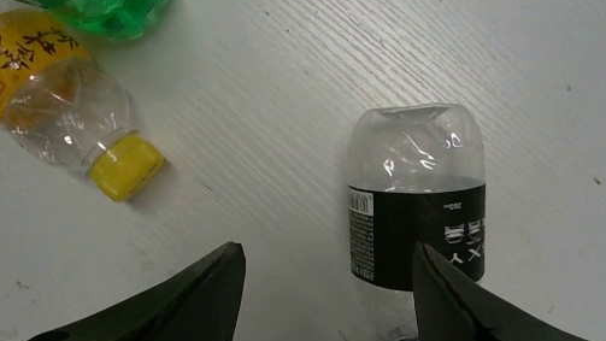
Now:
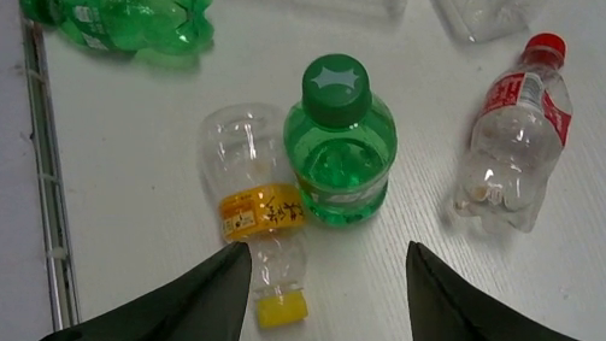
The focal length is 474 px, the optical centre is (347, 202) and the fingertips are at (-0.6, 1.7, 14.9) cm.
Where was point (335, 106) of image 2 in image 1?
out of view
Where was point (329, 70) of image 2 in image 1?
out of view
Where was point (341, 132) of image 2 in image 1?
out of view
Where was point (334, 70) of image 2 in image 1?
out of view
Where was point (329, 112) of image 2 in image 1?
out of view
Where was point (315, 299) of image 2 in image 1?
[169, 133]
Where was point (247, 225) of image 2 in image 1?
out of view
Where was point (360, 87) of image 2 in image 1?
out of view
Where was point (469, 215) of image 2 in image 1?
out of view
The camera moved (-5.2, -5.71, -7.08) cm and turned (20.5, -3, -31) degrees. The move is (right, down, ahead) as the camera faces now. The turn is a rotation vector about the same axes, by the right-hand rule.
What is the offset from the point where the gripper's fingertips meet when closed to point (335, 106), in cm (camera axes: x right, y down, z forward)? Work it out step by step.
Match in image 1: out of view, so can't triangulate
Depth by eye ~ 20.1 cm
Right of the camera = (x - centre x) * depth / focal length = (335 - 347) * 20.1 / 474 = -0.5 cm
Down from the camera = (y - centre y) * depth / focal length = (106 - 202) * 20.1 / 474 = -4.1 cm
Offset = (right, down, depth) - fingertips = (-0.5, -4.1, 20.1) - (-0.6, 1.7, 14.9) = (0.1, -5.8, 5.2) cm
Between the fingers? no
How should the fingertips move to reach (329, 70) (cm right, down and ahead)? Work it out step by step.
Match in image 1: out of view, so can't triangulate
Depth by eye ~ 20.5 cm
Right of the camera = (x - centre x) * depth / focal length = (329 - 347) * 20.5 / 474 = -0.8 cm
Down from the camera = (y - centre y) * depth / focal length = (70 - 202) * 20.5 / 474 = -5.7 cm
Offset = (right, down, depth) - fingertips = (-0.8, -5.7, 20.5) - (-0.6, 1.7, 14.9) = (-0.2, -7.4, 5.6) cm
Between the fingers? no
